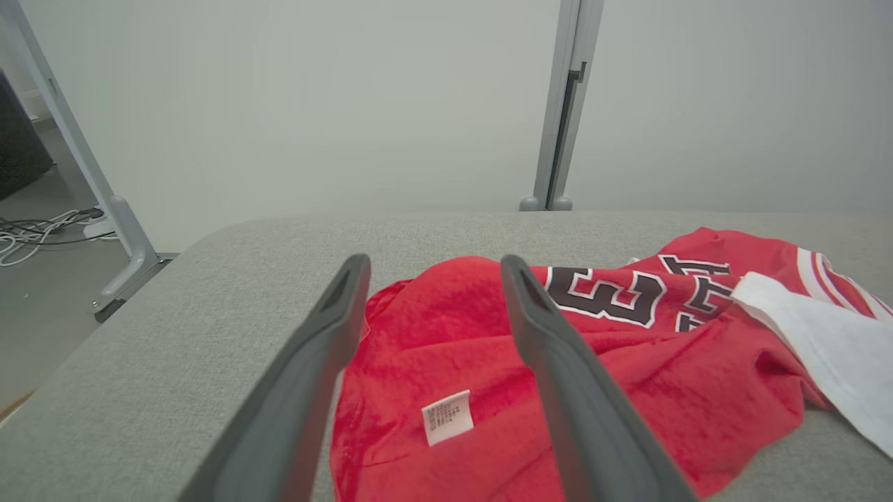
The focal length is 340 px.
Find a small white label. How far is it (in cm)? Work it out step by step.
Pixel: (444, 413)
Edge pixels: (425, 427), (469, 409)
Apparent size = √((469 - 425)² + (427 - 409)²) = 48 px
True size ≈ 2.5 cm
Depth = focal length · true size / apparent size = 340 · 2.5 / 48 = 17.7 cm
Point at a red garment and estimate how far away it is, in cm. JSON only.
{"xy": [714, 382], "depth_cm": 17.8}
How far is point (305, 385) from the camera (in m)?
0.065
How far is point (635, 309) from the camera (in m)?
0.235
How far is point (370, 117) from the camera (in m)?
0.646
